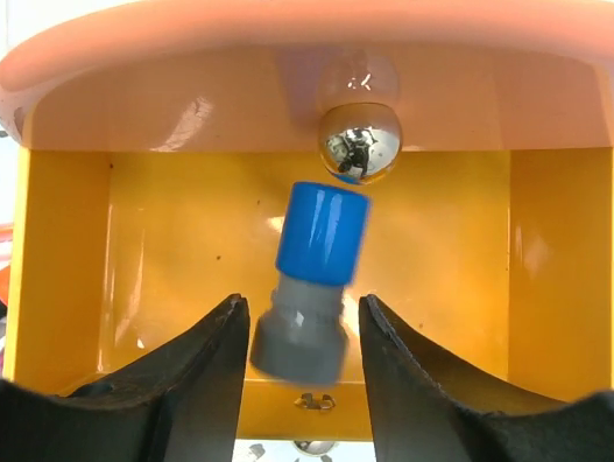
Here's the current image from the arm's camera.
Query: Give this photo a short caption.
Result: Gripper above an open drawer
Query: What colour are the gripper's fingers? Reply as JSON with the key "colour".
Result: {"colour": "black"}
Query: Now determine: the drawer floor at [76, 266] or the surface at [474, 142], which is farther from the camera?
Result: the drawer floor at [76, 266]
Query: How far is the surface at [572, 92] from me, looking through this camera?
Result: approximately 0.120 m
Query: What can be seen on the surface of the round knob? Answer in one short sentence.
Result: The knob's shiny surface shows mirror-like reflections.
